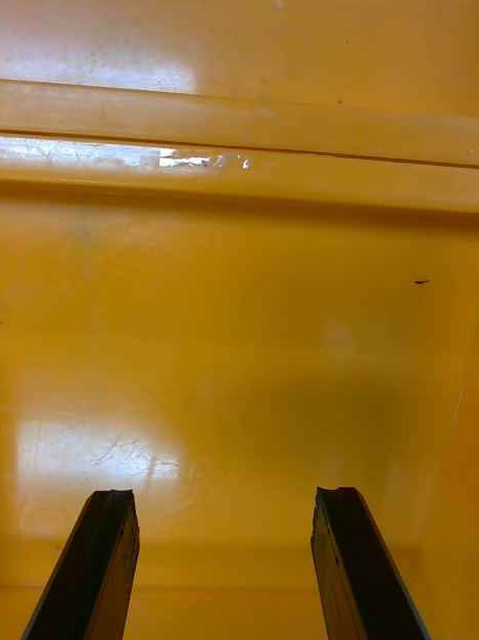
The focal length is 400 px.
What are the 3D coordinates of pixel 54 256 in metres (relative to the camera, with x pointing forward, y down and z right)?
(0.207, -0.033, -0.097)

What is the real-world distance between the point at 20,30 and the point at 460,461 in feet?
1.10

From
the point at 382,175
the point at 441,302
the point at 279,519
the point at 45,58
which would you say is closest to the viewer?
the point at 382,175

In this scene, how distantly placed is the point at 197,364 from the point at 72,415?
3.24 inches

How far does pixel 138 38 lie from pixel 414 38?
129 mm

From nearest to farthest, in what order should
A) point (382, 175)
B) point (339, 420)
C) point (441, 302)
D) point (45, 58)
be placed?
point (382, 175) → point (45, 58) → point (441, 302) → point (339, 420)

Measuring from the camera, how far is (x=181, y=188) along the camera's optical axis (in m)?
0.14

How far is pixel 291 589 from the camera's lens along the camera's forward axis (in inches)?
11.48

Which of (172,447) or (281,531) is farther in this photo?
(281,531)

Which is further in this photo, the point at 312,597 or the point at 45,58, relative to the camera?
the point at 312,597

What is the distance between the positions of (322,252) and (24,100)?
14.9 centimetres

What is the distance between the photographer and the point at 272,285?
219 millimetres

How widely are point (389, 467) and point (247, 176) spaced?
213mm

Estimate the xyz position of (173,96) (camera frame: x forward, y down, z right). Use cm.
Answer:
(13.2, -7.5, -2.2)

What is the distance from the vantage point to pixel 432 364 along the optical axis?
241 millimetres

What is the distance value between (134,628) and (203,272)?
24.4 cm

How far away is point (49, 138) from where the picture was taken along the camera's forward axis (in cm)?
13.2

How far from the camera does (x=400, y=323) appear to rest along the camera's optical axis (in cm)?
23.1

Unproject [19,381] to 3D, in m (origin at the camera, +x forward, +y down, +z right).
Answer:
(0.228, 0.036, -0.127)

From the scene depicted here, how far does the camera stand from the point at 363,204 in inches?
5.80

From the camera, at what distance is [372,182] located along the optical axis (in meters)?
0.14

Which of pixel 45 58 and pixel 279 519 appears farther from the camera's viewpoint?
pixel 279 519

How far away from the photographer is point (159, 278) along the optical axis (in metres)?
0.21
